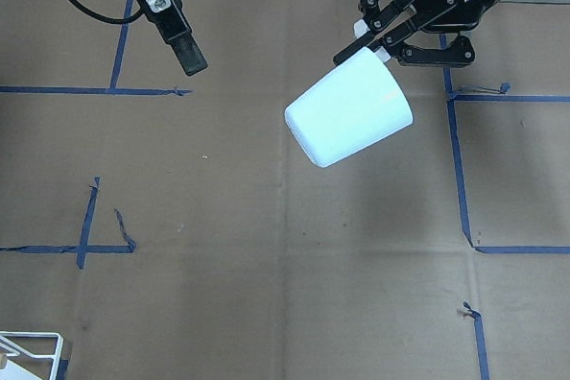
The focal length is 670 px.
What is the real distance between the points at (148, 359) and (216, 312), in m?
0.09
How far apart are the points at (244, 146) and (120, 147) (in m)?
0.17
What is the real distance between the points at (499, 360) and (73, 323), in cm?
50.9
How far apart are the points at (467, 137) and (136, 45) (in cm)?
51.0
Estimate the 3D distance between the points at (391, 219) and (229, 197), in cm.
21.6
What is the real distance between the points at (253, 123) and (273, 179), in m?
0.09
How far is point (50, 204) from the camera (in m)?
0.87
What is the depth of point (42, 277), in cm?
82.0
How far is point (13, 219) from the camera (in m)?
0.86
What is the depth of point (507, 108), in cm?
97.8
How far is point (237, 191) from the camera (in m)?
0.89
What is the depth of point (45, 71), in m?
0.97
